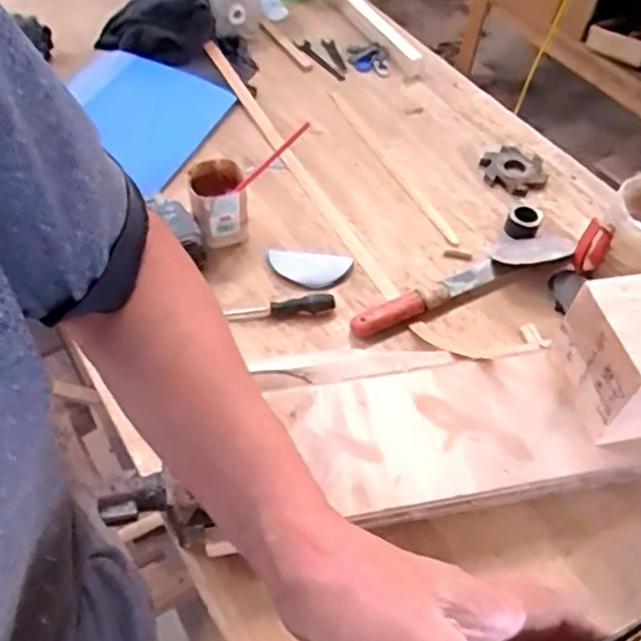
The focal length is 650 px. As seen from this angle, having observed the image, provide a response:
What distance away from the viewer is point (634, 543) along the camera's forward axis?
0.71 m

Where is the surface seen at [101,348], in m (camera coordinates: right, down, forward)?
(-0.125, 0.016, 0.373)

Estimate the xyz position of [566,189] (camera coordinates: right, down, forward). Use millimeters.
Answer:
(381, -203, 1018)

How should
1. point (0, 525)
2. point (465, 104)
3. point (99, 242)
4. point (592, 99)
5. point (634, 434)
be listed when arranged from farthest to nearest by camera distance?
point (592, 99)
point (465, 104)
point (634, 434)
point (99, 242)
point (0, 525)

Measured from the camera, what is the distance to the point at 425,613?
0.799ft

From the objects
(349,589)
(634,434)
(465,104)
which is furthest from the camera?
(465,104)

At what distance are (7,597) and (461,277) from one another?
70.2 centimetres

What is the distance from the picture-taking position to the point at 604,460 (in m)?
0.66

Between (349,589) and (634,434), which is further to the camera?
(634,434)

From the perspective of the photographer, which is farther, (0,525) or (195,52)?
(195,52)

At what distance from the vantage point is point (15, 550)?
0.957ft

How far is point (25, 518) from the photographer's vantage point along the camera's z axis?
300 millimetres

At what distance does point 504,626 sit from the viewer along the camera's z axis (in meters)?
0.27

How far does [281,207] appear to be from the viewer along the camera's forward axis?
954 mm

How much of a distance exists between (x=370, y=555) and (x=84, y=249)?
20.6cm

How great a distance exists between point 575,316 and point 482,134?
0.51m

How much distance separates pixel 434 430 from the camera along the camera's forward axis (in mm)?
672

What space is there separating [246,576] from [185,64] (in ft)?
2.76

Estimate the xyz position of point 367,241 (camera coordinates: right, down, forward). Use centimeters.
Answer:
(6.6, -11.0, 91.8)

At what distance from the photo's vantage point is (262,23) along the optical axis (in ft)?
3.89

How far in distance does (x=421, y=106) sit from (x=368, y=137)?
0.416ft

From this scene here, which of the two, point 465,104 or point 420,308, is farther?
point 465,104

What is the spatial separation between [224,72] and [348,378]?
2.095 feet
